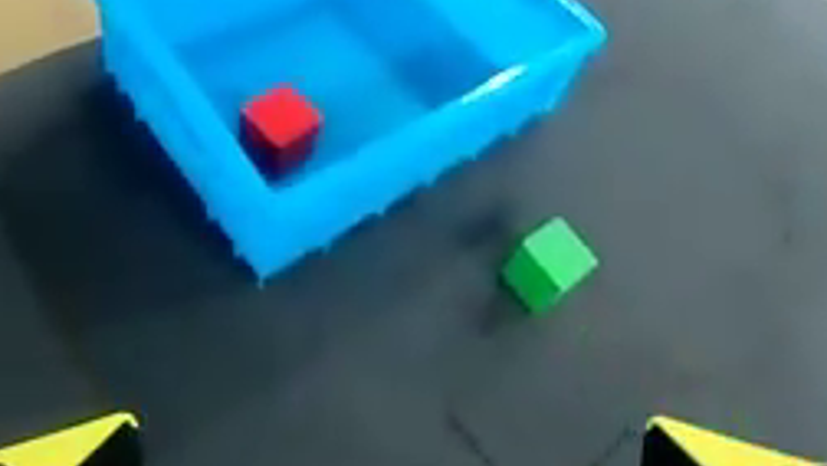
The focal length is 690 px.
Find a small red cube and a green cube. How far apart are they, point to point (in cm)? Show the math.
Small red cube: pixel (280, 126), depth ≈ 32.1 cm
Green cube: pixel (549, 260), depth ≈ 31.5 cm
Gap across the image ≈ 14.1 cm
Depth gap = 32.1 - 31.5 = 0.6 cm
Total distance = √(gap across the image² + depth gap²) = √(14.1² + 0.6²) = 14.1 cm
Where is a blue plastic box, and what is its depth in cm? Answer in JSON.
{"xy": [428, 37], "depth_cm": 42.9}
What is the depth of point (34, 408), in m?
0.25
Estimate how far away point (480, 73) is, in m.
0.42
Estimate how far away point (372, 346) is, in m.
0.30
